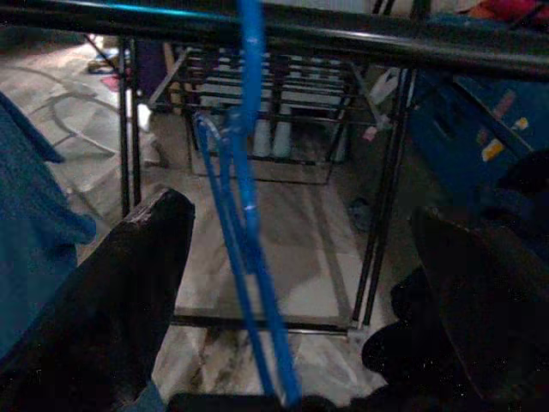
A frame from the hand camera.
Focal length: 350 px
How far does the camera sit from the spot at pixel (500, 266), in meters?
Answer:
around 0.068 meters
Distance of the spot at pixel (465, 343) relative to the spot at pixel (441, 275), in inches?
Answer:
around 0.7 inches
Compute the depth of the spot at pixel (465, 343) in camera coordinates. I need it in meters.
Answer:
around 0.077 meters
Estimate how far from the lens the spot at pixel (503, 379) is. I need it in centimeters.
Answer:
around 6.7 centimeters
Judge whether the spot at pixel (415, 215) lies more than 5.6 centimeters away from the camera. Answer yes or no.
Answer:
yes
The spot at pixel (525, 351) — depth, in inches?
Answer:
around 2.4 inches
